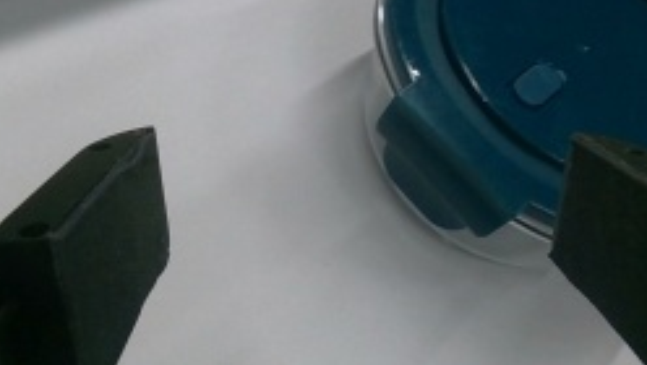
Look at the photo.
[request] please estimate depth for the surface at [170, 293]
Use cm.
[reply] ~19.0 centimeters
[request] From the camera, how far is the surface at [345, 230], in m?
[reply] ~0.220 meters
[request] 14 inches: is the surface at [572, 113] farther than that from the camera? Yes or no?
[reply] no
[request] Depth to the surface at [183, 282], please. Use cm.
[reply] ~19.3 centimeters
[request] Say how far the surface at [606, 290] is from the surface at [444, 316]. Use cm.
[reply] ~12.6 centimeters
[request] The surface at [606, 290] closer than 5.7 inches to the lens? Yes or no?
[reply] yes
